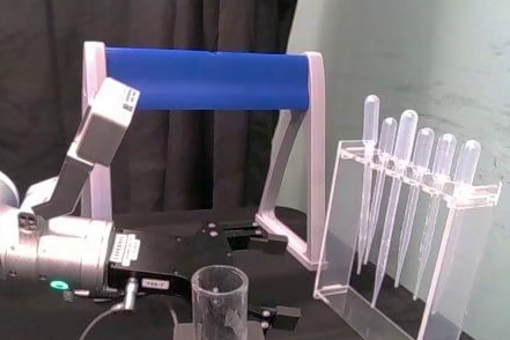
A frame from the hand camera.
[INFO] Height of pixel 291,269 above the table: 0 centimetres
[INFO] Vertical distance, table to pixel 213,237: 13 centimetres
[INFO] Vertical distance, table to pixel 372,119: 22 centimetres
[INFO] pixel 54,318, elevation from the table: 0 centimetres
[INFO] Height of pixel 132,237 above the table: 13 centimetres
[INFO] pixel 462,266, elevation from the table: 12 centimetres
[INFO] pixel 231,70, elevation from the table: 25 centimetres
